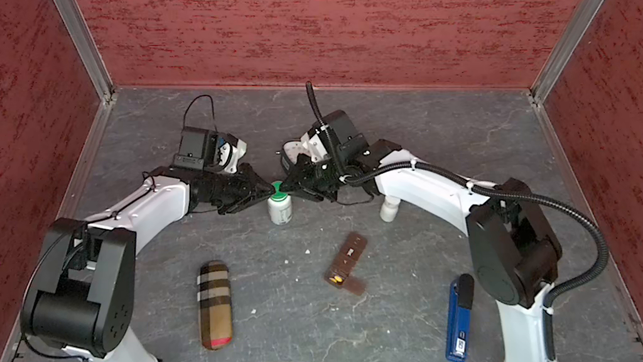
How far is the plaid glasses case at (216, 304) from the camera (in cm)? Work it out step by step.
Edges: (214, 259), (218, 348)
Real size ≈ 16.2 cm
Apparent size = √((218 − 214)² + (348 − 259)²) = 89 px
Focal length ≈ 450 px
Distance from the camera = focal length × real size ÷ apparent size = 450 × 16.2 ÷ 89 = 81.9 cm
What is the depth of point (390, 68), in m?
1.219
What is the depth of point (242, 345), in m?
0.833
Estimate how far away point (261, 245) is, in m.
0.954
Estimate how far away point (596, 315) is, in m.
0.868
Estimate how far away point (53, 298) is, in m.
0.474
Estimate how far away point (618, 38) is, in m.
0.971
